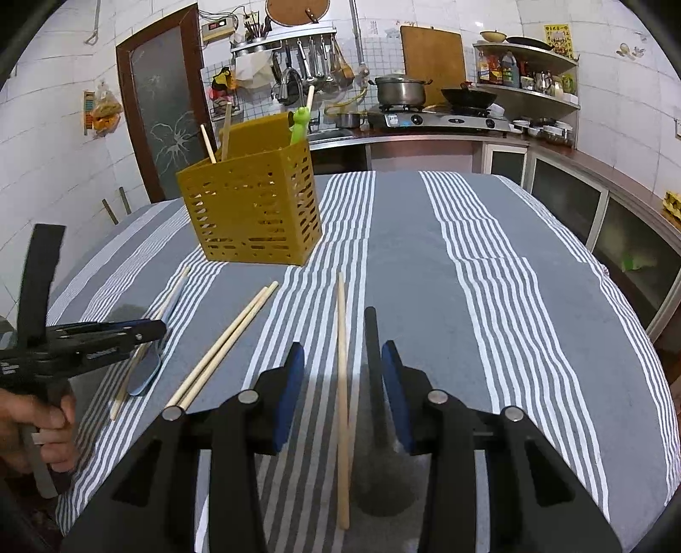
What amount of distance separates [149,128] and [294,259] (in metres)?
1.787

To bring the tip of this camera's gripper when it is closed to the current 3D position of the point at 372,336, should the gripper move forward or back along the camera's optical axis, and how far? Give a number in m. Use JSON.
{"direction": "forward", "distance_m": 0.073}

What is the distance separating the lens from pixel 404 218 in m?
0.346

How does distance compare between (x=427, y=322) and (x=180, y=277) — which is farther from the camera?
(x=180, y=277)

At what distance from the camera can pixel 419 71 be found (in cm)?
116.5

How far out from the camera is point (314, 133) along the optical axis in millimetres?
1264

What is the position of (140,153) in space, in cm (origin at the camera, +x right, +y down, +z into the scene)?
(-137.4, -86.0, 124.5)

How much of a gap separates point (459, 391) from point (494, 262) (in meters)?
0.157

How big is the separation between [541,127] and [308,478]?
6.284 feet

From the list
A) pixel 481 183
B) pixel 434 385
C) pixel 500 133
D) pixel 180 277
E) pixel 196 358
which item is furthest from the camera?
pixel 500 133

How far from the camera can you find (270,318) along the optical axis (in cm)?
23.1

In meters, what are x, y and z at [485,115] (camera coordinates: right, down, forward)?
(0.774, -0.879, 1.045)

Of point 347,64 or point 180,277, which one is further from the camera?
point 347,64

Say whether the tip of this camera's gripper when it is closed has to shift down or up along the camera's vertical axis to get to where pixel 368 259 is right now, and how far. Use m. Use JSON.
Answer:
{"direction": "up", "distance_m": 0.058}

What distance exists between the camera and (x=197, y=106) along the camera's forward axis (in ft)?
3.821

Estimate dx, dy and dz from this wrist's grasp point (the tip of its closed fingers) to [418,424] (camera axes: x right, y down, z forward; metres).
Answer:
(0.022, 0.007, -0.062)

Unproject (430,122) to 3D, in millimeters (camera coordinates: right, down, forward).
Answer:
(402, -703, 973)

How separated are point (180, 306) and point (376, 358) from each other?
0.222 m

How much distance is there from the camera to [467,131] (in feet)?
3.294

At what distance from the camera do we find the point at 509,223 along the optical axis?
0.303 m

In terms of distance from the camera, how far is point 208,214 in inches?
10.84

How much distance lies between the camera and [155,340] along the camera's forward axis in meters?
0.195

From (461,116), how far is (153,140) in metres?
1.839

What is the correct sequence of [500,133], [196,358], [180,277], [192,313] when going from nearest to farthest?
1. [196,358]
2. [192,313]
3. [180,277]
4. [500,133]

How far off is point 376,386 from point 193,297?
0.223m

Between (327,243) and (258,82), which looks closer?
(327,243)

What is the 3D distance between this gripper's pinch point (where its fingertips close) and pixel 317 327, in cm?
9.0
